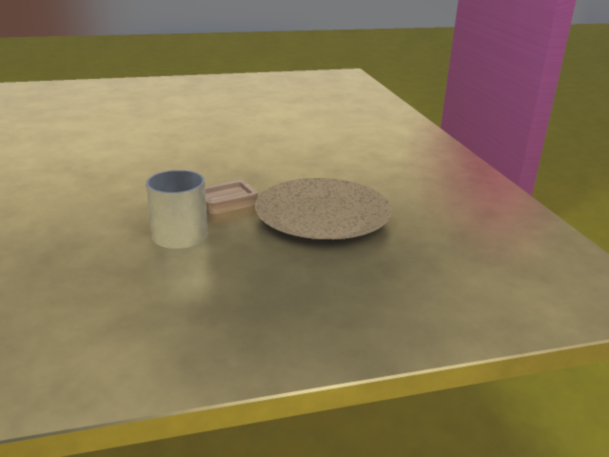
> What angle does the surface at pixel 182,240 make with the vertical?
0 degrees
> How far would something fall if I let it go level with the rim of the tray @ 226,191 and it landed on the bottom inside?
0.8 centimetres
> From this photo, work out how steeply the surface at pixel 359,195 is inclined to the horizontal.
27 degrees
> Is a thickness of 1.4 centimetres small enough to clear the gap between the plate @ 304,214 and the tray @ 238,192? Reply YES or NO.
NO
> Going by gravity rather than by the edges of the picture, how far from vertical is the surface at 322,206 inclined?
90 degrees
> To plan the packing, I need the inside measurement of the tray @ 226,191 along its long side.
6.3 centimetres
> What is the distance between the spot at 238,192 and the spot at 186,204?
16.5 centimetres
